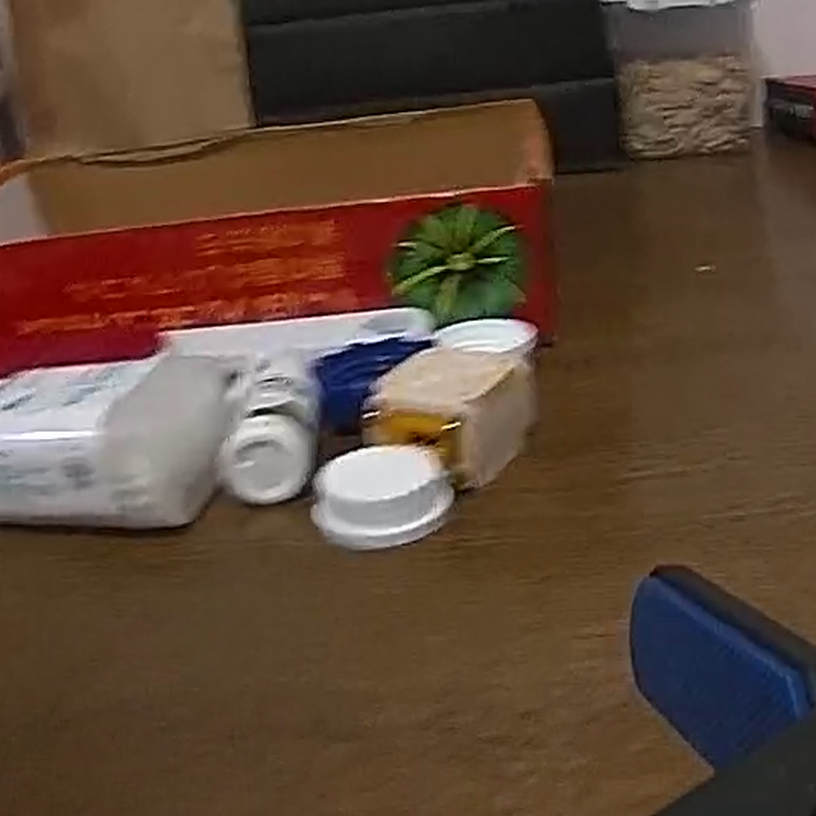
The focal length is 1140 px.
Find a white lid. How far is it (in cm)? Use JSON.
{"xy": [383, 496], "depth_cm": 34.1}
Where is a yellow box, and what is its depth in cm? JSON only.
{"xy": [456, 412], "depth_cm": 35.5}
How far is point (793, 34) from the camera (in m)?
0.811
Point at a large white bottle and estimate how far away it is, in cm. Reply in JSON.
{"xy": [99, 442], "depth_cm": 35.6}
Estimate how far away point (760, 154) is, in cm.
73.3
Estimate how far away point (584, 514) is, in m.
0.339
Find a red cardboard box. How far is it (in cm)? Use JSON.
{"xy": [205, 275], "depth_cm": 48.2}
